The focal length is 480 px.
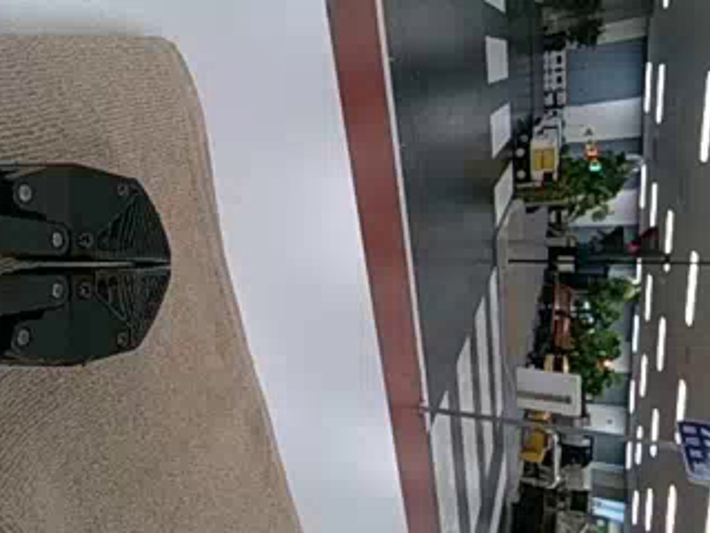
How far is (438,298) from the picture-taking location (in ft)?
13.304

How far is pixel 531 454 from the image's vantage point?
8.087m

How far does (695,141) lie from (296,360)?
9.204 meters

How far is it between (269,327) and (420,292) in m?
3.300

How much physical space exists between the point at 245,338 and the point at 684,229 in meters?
9.393

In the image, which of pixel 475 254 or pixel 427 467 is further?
pixel 475 254

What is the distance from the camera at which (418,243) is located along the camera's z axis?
356.8 cm

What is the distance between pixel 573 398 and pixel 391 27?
19.845ft

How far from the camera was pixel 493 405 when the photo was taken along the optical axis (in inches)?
245.09

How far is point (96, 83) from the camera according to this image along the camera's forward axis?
0.731 ft

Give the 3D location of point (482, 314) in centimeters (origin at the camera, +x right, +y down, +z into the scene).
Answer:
(146.5, 55.0, 562.6)

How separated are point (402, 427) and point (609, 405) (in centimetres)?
989.1

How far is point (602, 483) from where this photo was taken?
10.739 m

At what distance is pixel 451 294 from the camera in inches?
175.25

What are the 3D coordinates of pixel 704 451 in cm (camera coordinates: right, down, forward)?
(189.1, 100.5, 268.2)

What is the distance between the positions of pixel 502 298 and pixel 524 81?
5.148 metres

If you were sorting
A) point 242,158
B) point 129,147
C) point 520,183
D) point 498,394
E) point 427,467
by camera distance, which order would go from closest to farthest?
point 129,147
point 242,158
point 427,467
point 498,394
point 520,183

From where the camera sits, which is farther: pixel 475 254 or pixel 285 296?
pixel 475 254

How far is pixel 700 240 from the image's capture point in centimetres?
713.4

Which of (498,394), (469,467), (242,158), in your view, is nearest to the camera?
(242,158)

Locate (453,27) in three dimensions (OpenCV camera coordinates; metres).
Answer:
(0.920, -2.235, 4.516)

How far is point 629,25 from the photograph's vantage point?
1227.3 cm
